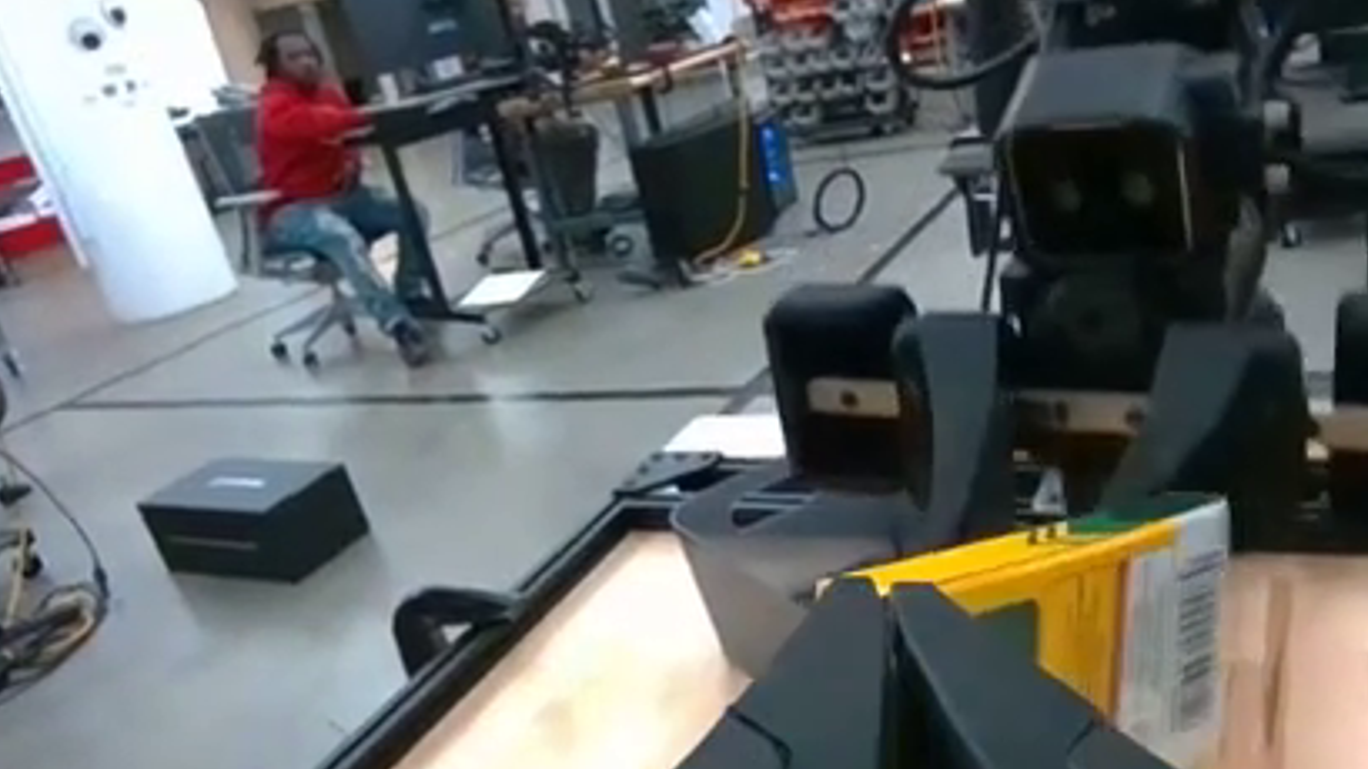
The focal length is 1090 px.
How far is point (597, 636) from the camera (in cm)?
62.9
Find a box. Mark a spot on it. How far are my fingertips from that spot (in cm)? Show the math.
Where the fingertips would meet: at (882, 624), depth ~ 11.0 cm
Box: at (255, 519), depth ~ 267.6 cm
Ahead = object depth - fingertip depth = 267.6 - 11.0 = 256.6 cm
Right of the fingertips ~ -131.6 cm
Down from the fingertips ~ 19.2 cm
Total distance = sqrt(ahead**2 + right**2 + down**2) = sqrt(256.6**2 + (-131.6)**2 + 19.2**2) = 289.0 cm
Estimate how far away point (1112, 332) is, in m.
0.274
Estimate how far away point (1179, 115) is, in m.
0.248
